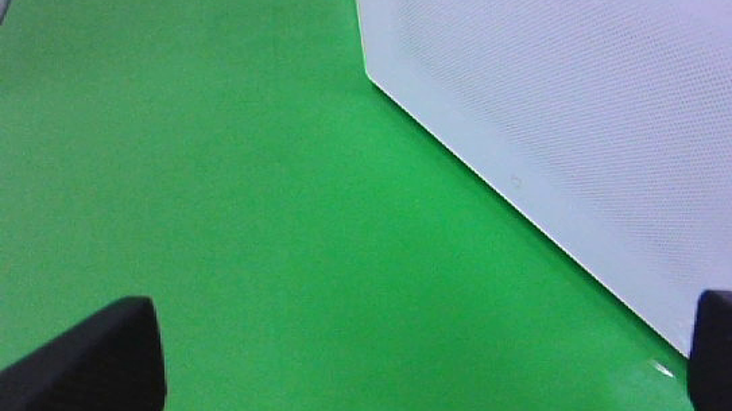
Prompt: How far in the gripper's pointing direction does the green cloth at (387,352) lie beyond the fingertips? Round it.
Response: 0.23 meters

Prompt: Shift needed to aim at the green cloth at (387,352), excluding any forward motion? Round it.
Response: left 0.02 meters / down 0.17 meters

